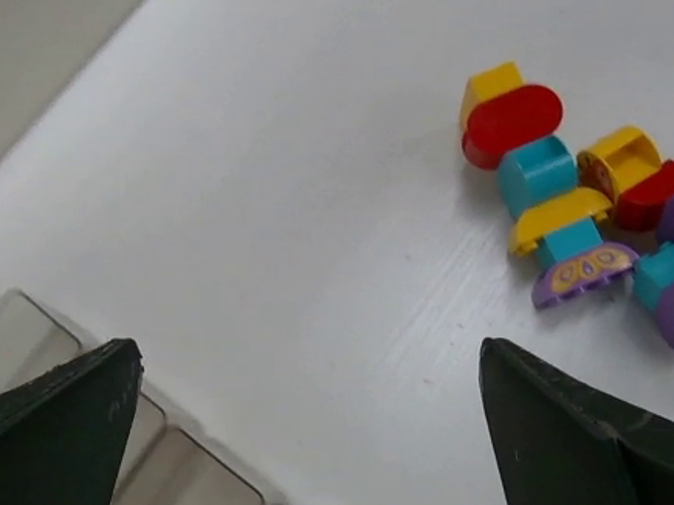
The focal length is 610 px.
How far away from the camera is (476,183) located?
0.444 metres

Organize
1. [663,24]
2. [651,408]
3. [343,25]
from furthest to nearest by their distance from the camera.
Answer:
[343,25], [663,24], [651,408]

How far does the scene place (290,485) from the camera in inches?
15.06

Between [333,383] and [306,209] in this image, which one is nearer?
[333,383]

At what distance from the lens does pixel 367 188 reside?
1.507ft

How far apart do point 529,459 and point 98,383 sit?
0.285ft

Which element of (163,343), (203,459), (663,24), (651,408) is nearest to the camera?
(651,408)

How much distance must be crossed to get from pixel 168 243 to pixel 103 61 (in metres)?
0.210

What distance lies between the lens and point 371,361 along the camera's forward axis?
1.332ft

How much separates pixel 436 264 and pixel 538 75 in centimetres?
17.3

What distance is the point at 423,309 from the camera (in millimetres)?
414

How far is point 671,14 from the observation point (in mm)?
470

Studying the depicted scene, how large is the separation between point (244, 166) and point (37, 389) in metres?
0.393

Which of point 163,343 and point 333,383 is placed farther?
point 163,343

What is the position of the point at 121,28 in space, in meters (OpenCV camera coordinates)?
(-0.202, -0.209, 0.574)

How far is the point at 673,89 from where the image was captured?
0.445m

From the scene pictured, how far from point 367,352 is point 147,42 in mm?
358

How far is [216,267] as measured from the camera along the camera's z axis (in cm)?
45.6

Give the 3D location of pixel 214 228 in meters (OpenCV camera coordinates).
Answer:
(-0.095, -0.018, 0.469)

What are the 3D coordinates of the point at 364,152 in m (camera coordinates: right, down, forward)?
(0.021, -0.076, 0.472)

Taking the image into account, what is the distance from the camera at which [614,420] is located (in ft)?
0.295

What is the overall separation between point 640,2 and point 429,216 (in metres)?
0.241

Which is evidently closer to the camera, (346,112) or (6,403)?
(6,403)
